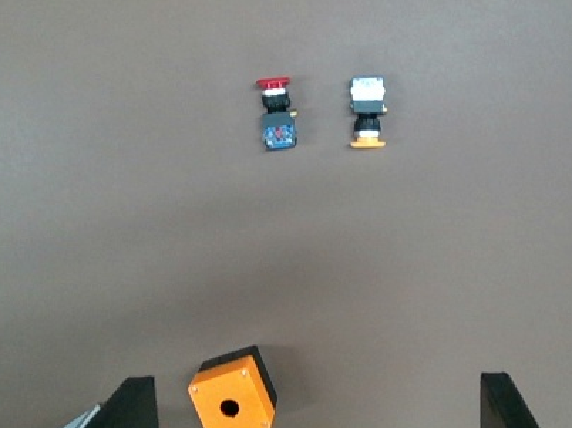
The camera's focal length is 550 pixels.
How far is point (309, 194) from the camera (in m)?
0.640
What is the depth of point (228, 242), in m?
0.648
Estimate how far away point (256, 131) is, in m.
0.631
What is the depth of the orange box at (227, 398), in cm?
59.9
